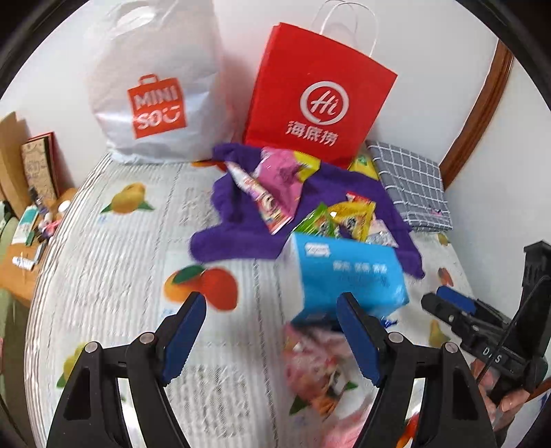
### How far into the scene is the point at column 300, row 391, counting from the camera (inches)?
6.0 in

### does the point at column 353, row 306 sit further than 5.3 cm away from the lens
Yes

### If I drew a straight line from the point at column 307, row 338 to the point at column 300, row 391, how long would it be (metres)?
0.052 m

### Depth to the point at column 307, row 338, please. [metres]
0.178 m

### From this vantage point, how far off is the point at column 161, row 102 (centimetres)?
23.2 cm

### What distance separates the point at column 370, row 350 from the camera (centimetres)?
6.9 cm

